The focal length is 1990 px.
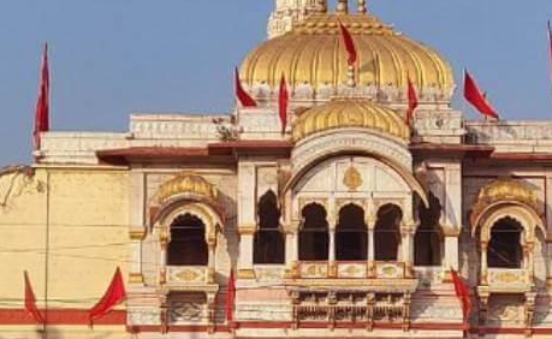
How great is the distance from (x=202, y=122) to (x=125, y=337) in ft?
18.4

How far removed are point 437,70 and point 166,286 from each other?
8947mm

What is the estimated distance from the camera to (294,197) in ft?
154

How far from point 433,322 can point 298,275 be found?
348cm

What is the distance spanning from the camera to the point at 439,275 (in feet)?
157

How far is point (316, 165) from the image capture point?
155 feet

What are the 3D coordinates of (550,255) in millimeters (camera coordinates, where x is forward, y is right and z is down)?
(48964, 6778, 2127)

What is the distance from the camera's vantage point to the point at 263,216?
48841 millimetres

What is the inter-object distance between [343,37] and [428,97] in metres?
2.64

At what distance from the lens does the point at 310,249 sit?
49.0 metres

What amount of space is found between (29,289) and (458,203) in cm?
1064

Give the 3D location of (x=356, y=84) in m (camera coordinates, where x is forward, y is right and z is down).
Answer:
(49.74, 2.02, -2.13)

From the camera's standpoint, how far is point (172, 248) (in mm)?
49298

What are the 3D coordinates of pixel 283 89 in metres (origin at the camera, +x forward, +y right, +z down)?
(48.33, 0.18, -1.95)

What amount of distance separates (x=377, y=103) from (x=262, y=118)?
2.84 m

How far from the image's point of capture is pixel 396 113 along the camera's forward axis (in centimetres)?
4761

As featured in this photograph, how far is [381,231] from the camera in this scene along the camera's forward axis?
1928 inches

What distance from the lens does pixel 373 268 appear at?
47.0 metres
